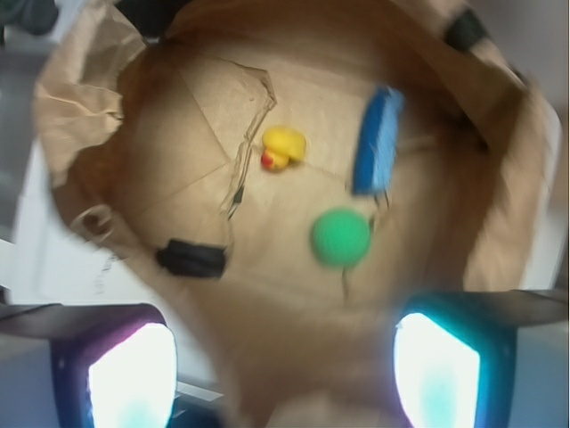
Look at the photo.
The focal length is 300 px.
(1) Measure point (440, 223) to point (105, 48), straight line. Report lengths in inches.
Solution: 9 in.
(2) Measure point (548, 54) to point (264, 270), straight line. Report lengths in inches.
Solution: 12 in.
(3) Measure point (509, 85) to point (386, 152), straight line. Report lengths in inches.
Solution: 3 in.
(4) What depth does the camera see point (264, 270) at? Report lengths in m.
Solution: 0.23 m.
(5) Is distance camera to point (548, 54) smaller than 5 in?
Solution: No.
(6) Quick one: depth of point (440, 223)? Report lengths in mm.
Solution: 219 mm.
